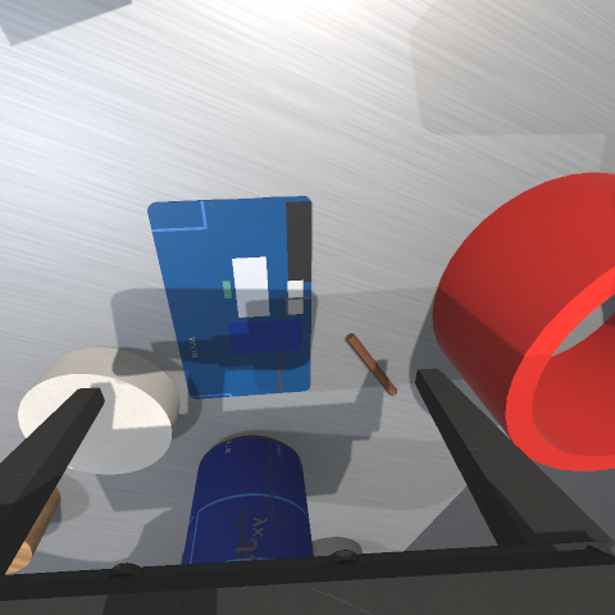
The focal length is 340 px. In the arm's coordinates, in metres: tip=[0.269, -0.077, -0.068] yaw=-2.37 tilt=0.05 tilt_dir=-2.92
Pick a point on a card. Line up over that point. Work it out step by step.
Card: pixel (238, 291)
Where the gripper would land: (259, 337)
Gap right in the picture: about -0.007 m
Gap up in the picture: about 0.022 m
Picture right, in the arm's axes = (cos(yaw), sin(yaw)) = (cos(-2.37), sin(-2.37)) = (-0.717, -0.697)
Picture up, in the arm's axes = (-sin(yaw), cos(yaw)) = (0.697, -0.717)
Move = gap right * picture right + gap up * picture up = -0.007 * (-0.717, -0.697) + 0.022 * (0.697, -0.717) = (0.020, -0.011) m
Target = tip + move = (0.269, -0.077) + (0.020, -0.011) = (0.289, -0.088) m
Distance to move = sqrt(0.020^2 + (-0.011)^2) = 0.023 m
Lined up to begin with (within 0.02 m)? 0.023 >= 0.02, so no
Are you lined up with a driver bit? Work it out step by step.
Driver bit: pixel (370, 364)
Where the gripper would land: (259, 337)
Gap right in the picture: about 0.045 m
Gap up in the picture: about -0.016 m
Picture right, in the arm's axes = (cos(yaw), sin(yaw)) = (cos(-2.37), sin(-2.37)) = (-0.717, -0.697)
Picture up, in the arm's axes = (-sin(yaw), cos(yaw)) = (0.697, -0.717)
Move = gap right * picture right + gap up * picture up = 0.045 * (-0.717, -0.697) + (-0.016) * (0.697, -0.717) = (-0.043, -0.020) m
Target = tip + move = (0.269, -0.077) + (-0.043, -0.020) = (0.226, -0.097) m
Distance to move = sqrt((-0.043)^2 + (-0.020)^2) = 0.047 m
Lined up (within 0.02 m)? 0.047 >= 0.02, so no
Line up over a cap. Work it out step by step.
Cap: pixel (124, 414)
Where the gripper would land: (259, 337)
Gap right in the picture: about -0.055 m
Gap up in the picture: about -0.021 m
Picture right, in the arm's axes = (cos(yaw), sin(yaw)) = (cos(-2.37), sin(-2.37)) = (-0.717, -0.697)
Picture up, in the arm's axes = (-sin(yaw), cos(yaw)) = (0.697, -0.717)
Move = gap right * picture right + gap up * picture up = -0.055 * (-0.717, -0.697) + (-0.021) * (0.697, -0.717) = (0.025, 0.053) m
Target = tip + move = (0.269, -0.077) + (0.025, 0.053) = (0.294, -0.024) m
Distance to move = sqrt(0.025^2 + 0.053^2) = 0.059 m
Lined up to begin with (within 0.02 m)? 0.059 >= 0.02, so no
